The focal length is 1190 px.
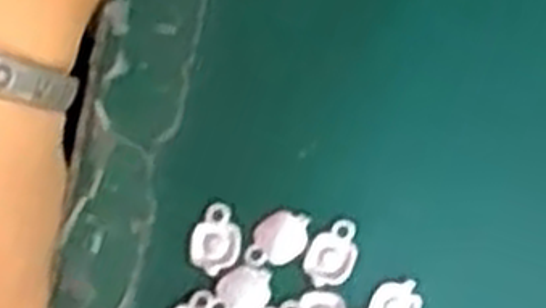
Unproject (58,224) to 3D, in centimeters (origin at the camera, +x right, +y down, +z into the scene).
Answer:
(-4.4, 1.5, 25.0)

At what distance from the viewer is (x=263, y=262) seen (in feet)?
0.80

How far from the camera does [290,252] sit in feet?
0.81

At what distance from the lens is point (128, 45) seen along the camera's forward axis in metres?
0.26

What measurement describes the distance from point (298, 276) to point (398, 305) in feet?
0.07

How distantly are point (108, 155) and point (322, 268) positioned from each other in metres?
0.05

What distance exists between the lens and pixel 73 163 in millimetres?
256

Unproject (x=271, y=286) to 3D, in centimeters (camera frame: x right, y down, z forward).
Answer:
(0.0, 2.7, 24.4)

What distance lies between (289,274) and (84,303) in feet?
0.14

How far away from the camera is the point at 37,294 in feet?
0.79

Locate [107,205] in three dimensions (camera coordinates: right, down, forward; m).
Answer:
(-0.034, 0.011, 0.251)

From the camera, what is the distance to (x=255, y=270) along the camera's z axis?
0.24m

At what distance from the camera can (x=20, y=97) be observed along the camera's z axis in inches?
8.91

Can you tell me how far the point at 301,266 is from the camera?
244 millimetres

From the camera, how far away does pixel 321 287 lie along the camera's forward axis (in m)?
0.24
